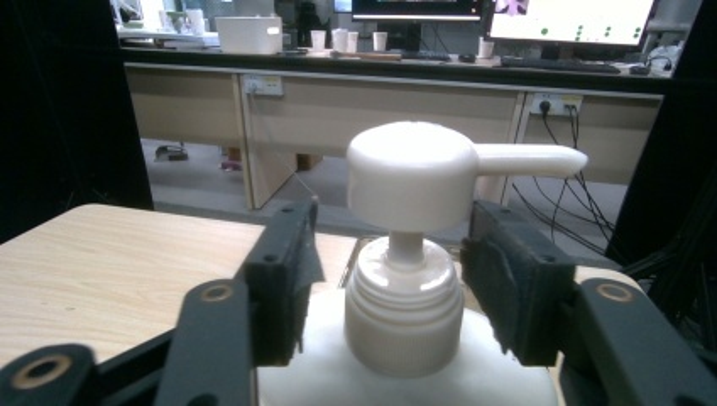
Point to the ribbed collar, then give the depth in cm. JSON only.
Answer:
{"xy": [405, 308], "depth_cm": 9.2}

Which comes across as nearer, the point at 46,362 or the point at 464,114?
the point at 46,362

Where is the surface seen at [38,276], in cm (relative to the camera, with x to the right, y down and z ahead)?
(-37.7, 8.7, 43.0)

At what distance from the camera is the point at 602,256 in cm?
139.8

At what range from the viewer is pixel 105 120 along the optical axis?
4.127 feet

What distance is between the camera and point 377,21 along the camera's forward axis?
1750 mm

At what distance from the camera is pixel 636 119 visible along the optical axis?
4.373 feet

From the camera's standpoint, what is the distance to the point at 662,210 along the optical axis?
110.0 cm

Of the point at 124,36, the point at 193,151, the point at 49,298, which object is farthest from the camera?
the point at 193,151

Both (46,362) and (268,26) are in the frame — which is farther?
(268,26)

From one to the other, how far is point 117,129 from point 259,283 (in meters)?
1.473

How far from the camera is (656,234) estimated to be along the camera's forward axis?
1.136 m

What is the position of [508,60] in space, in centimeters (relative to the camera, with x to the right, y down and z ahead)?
(64.2, -61.0, 156.3)

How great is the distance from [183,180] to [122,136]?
100.0 cm

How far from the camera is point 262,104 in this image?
163.6 cm

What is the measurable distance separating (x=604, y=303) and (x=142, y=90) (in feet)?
6.810

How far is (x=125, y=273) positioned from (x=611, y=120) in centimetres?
157.0

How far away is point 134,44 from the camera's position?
5.538 ft
